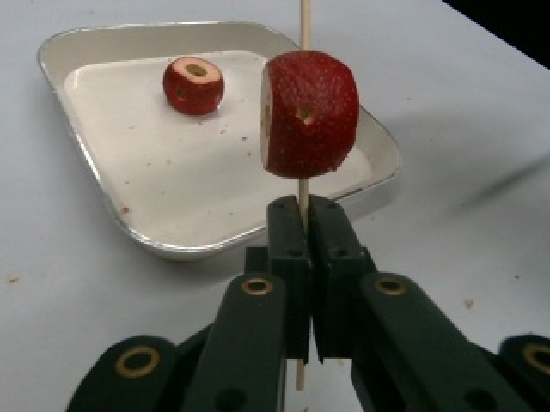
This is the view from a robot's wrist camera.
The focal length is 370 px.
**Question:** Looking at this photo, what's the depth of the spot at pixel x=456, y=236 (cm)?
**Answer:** ~19.9 cm

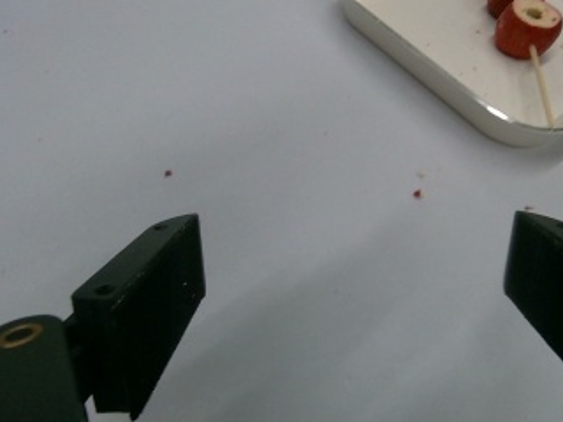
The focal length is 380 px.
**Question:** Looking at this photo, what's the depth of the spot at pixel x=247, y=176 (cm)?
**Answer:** ~15.8 cm

